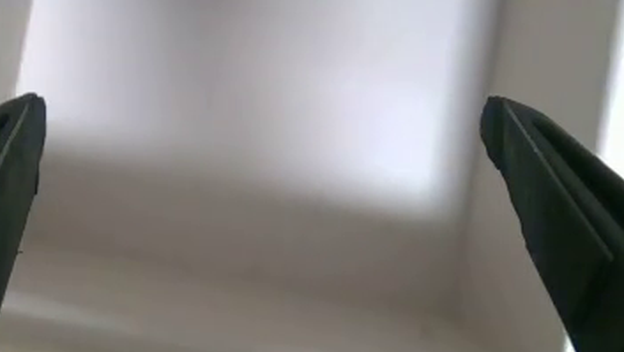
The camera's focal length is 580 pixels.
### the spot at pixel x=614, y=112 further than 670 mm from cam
No.

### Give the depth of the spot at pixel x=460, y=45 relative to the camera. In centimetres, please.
It's about 42 cm away.

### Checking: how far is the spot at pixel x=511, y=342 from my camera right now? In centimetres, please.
34 cm from the camera.

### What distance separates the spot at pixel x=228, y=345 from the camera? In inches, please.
That's 10 in.

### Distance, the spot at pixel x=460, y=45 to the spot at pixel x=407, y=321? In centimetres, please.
About 19 cm apart.

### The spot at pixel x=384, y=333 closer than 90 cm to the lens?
Yes.

